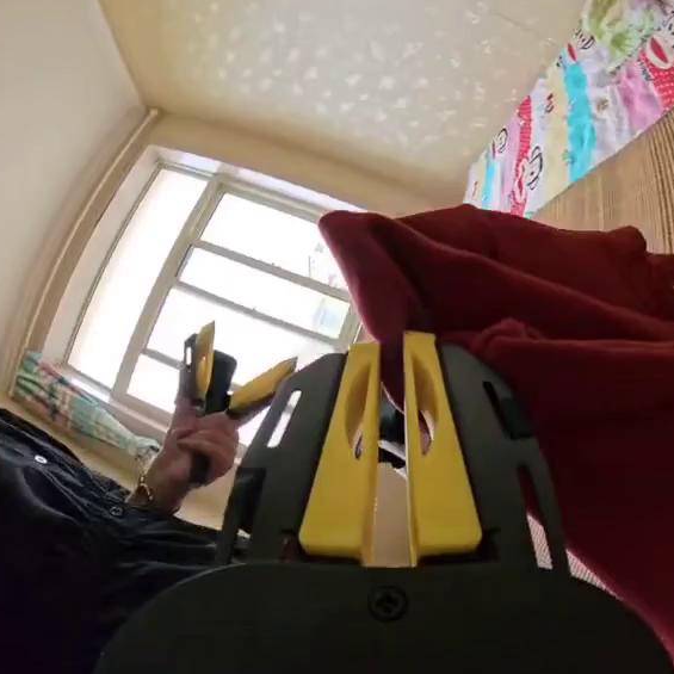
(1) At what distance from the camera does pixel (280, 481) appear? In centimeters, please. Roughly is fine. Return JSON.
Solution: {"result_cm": 7}
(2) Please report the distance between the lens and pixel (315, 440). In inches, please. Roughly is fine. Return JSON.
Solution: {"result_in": 3}
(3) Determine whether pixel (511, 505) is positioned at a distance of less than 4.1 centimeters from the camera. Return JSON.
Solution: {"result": false}
